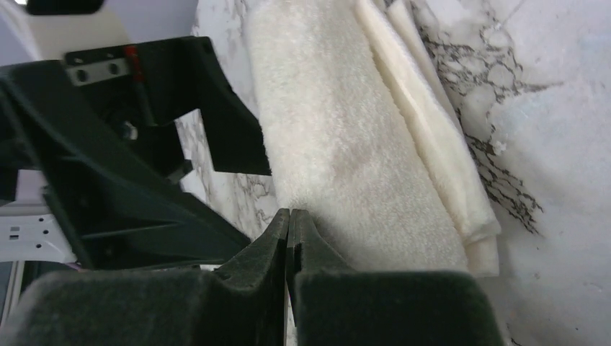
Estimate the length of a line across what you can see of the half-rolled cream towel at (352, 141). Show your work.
Real size ≈ 6.8 cm
Endpoints: (274, 178), (402, 118)
Apparent size = √((402 − 274)² + (178 − 118)²) = 141 px
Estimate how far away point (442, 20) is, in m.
0.158
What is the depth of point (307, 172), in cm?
14.1
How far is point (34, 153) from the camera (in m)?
0.125
